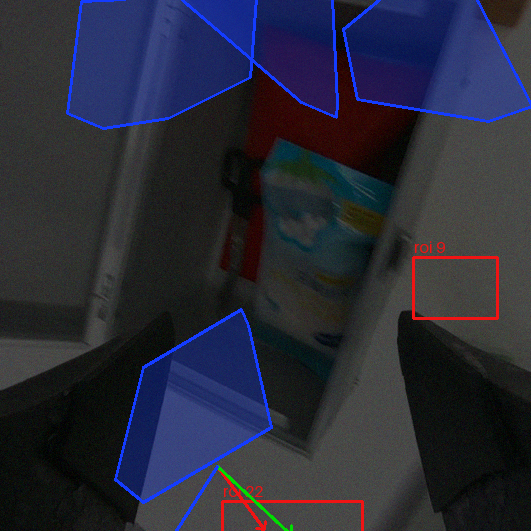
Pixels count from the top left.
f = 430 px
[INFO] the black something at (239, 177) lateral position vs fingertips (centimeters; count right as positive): -3.4
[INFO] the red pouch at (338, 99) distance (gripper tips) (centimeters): 17.5
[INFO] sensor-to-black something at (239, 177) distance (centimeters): 32.3
